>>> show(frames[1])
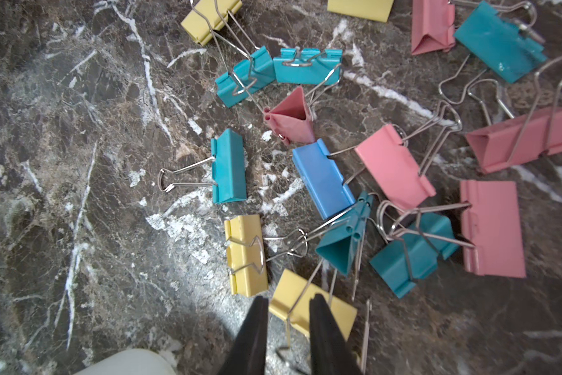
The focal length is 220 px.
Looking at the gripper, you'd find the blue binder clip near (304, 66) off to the right in this shot.
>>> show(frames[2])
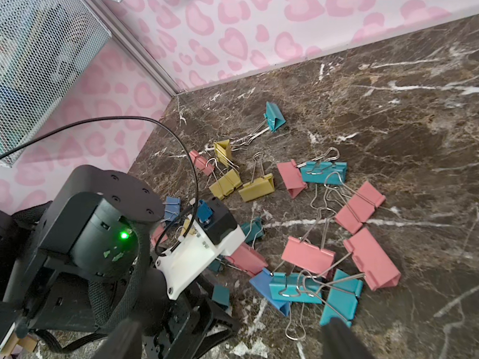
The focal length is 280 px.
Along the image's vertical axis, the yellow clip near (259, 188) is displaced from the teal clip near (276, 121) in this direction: down.
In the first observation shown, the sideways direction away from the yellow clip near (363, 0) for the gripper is left.
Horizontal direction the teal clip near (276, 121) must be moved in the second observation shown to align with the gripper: left.
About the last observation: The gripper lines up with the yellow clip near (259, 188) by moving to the right.
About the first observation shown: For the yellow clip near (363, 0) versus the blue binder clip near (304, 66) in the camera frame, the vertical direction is up.
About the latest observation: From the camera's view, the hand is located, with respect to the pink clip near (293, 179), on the left.
